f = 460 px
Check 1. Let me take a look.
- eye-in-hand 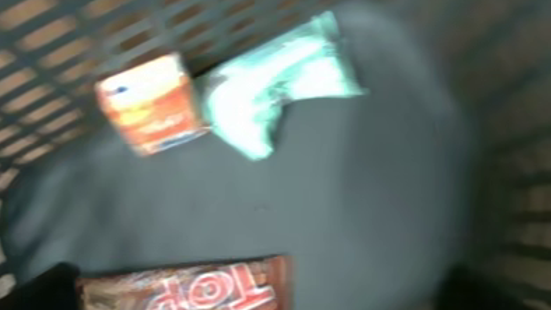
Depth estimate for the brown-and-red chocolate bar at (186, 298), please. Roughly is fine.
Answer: 13 inches
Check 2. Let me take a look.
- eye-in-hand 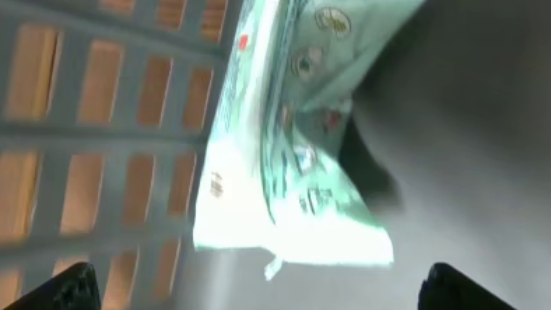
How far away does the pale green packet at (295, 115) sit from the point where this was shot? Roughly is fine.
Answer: 6 inches
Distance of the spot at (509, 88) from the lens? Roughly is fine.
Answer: 6 inches
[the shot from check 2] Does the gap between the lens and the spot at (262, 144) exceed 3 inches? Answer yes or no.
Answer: yes
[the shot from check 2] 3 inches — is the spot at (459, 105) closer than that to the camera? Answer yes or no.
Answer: no
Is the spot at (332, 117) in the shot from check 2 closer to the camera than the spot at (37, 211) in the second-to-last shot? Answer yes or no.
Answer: yes
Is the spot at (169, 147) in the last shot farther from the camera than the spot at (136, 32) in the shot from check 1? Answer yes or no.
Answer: no
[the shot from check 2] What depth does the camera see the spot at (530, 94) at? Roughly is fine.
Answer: 6 inches
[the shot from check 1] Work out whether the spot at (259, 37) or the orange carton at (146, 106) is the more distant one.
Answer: the spot at (259, 37)
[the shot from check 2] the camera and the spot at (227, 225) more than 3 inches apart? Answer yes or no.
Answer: yes
